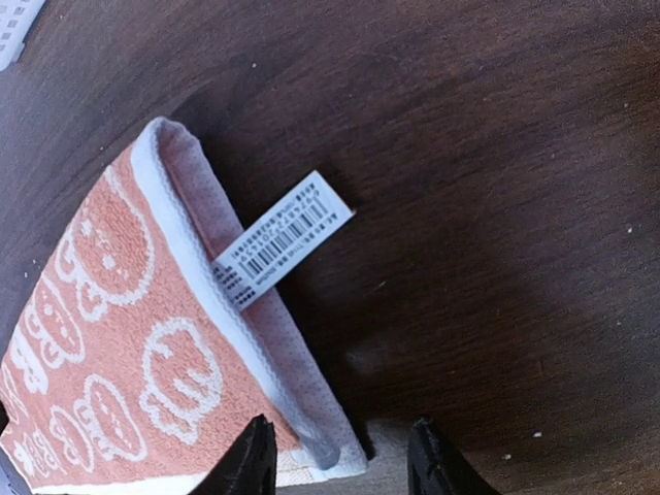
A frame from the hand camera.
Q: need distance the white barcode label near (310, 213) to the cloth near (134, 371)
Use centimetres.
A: The straight-line distance between the white barcode label near (310, 213) and the cloth near (134, 371) is 10.0 cm.
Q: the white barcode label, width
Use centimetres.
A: To grasp the white barcode label, the gripper must open about 1.5 cm.
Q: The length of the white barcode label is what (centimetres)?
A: The span of the white barcode label along its longest direction is 3.9 cm.
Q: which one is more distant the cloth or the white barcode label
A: Comparing the cloth with the white barcode label, the object at greater depth is the cloth.
